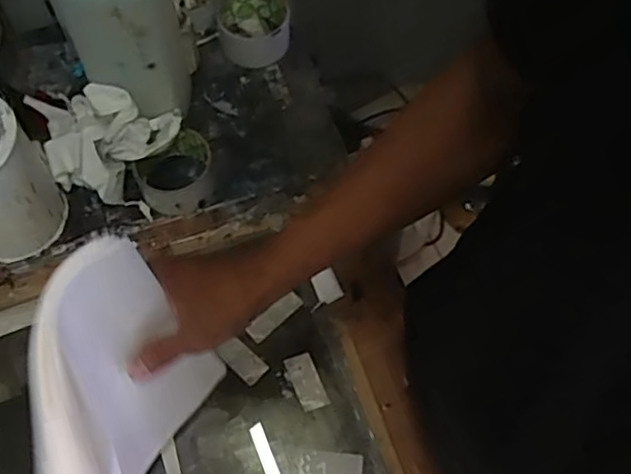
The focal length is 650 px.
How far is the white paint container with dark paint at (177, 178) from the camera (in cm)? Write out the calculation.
Opposite edges: (144, 201), (211, 152)
Real span ≈ 8.8 cm
Span in the image = sqrt((211 - 144)^2 + (201 - 152)^2) = 83 px
Distance = focal length * real span / span in the image = 650 * 8.8 / 83 = 68.9 cm
